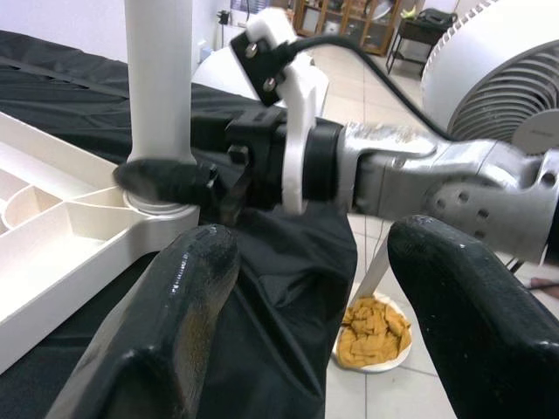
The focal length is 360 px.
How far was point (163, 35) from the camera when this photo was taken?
19.4 cm

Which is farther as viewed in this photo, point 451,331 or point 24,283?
point 24,283

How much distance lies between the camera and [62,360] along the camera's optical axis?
0.573 feet

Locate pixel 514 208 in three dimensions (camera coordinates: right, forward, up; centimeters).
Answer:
(11.4, 17.7, 0.0)

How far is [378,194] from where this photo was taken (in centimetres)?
21.3

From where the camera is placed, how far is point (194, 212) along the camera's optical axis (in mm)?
238

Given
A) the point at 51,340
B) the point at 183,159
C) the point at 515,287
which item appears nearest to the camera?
the point at 515,287

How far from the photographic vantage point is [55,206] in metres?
0.22

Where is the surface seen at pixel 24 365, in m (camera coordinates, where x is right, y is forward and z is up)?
(-0.130, 0.172, -0.077)

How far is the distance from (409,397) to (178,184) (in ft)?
3.06

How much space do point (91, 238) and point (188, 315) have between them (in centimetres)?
20.6

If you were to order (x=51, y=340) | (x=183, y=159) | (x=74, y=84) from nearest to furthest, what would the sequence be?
1. (x=51, y=340)
2. (x=183, y=159)
3. (x=74, y=84)

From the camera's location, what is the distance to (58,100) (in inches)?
15.50

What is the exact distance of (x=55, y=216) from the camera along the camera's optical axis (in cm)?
22.0

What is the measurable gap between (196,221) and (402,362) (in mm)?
907

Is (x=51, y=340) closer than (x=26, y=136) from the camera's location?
Yes

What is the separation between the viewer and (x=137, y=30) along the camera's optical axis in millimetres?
195

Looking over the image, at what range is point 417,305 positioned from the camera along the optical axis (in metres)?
0.09

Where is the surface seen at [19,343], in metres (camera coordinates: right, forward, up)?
(-0.131, 0.170, -0.066)

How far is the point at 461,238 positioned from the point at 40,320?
199mm

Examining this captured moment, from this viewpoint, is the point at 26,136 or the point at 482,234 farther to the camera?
the point at 26,136

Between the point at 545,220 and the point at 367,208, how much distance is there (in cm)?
9.1

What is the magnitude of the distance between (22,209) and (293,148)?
0.19 m
